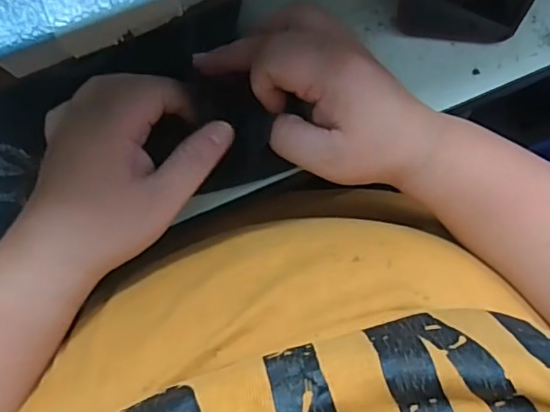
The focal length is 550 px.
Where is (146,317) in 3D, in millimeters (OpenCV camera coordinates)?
(-61, 55, 296)

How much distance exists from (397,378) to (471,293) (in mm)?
116

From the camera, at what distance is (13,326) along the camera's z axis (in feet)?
0.974

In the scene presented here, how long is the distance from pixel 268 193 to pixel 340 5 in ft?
0.460

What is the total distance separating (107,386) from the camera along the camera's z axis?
0.925 ft

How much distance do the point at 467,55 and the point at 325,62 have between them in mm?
127

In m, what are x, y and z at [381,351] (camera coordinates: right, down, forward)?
(0.042, 0.054, 0.207)

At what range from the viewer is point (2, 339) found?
11.65 inches

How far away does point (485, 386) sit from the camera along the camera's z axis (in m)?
0.192

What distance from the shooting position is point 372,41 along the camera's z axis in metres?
0.364

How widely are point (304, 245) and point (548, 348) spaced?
136mm

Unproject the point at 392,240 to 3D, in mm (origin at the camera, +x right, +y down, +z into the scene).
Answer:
(69, 19, 310)

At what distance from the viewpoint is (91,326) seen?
1.018 feet

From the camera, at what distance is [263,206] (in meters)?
0.400

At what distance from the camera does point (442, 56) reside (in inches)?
14.15

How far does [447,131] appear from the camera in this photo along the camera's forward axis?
304 mm

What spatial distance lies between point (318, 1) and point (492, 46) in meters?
0.123
